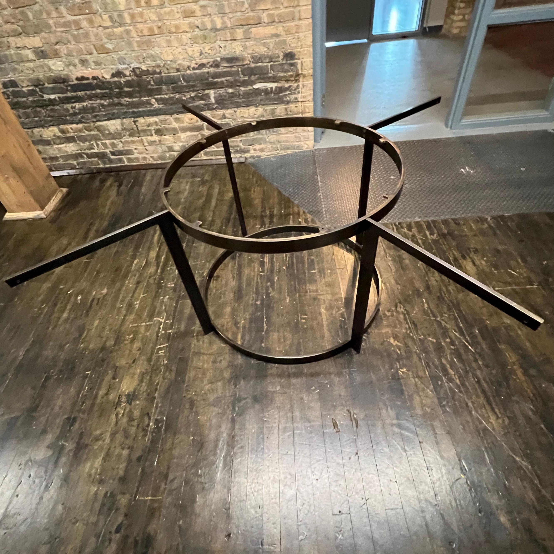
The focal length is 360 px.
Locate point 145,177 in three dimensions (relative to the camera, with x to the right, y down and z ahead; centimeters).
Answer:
(-105, -79, 283)

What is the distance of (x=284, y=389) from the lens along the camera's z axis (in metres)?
1.53

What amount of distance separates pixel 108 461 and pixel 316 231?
1478mm

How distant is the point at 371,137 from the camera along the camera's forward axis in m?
1.43

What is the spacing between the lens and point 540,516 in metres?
1.17

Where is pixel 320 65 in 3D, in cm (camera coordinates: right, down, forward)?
(30, -148, 247)

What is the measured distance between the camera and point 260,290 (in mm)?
1899

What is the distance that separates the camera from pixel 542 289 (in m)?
1.74

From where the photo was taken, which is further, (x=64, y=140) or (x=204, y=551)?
(x=64, y=140)

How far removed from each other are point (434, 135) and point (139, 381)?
274cm

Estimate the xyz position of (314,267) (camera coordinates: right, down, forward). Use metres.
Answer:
(0.20, -0.05, 1.97)

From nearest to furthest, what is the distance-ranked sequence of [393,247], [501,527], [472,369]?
[501,527] → [472,369] → [393,247]

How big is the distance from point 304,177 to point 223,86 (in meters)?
0.84

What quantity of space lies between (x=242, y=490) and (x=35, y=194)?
2389mm

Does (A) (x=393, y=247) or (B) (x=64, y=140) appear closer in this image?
(A) (x=393, y=247)

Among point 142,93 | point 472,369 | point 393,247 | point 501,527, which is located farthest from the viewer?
point 142,93

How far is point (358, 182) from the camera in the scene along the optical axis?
2462mm

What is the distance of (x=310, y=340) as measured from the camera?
1.67 meters

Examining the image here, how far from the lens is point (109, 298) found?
1.96 meters

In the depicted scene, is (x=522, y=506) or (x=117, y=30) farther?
(x=117, y=30)

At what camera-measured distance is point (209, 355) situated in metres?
1.66

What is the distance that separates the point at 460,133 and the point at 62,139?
3128mm

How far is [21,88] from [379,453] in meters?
3.16
